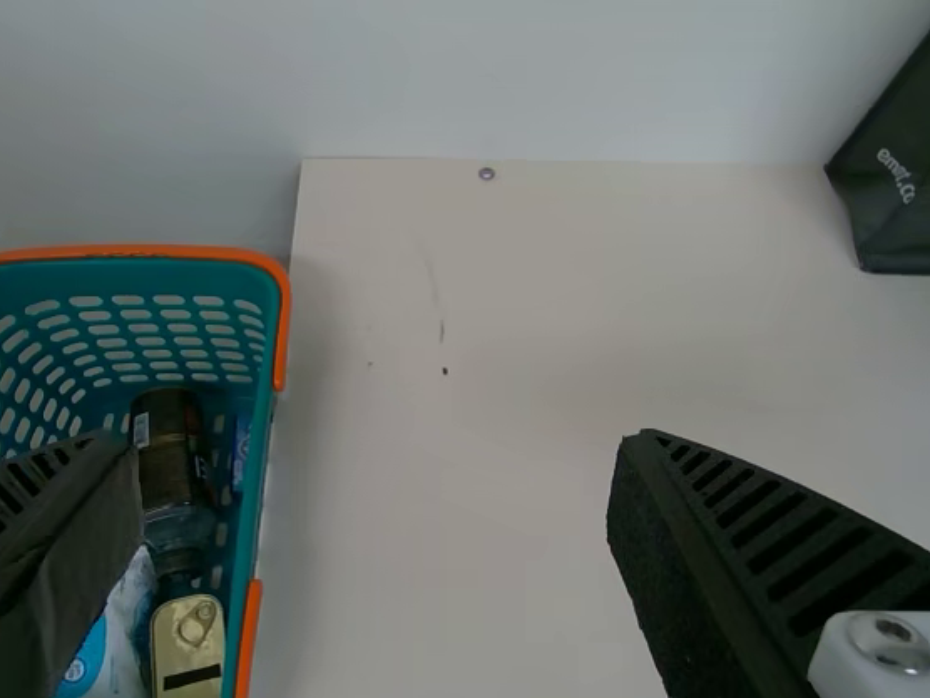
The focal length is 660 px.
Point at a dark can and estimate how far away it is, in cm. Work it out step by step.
Pixel: (169, 439)
Edge pixels: (161, 388), (190, 578)
Apparent size = sqrt((190 - 161)^2 + (578 - 388)^2) = 192 px
True size: about 16.7 cm
Distance = focal length * true size / apparent size = 660 * 16.7 / 192 = 57.4 cm
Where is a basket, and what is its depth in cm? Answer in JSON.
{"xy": [20, 352], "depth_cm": 53.8}
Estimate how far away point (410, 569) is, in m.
0.434
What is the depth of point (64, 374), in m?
0.585
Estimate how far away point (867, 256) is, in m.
0.547
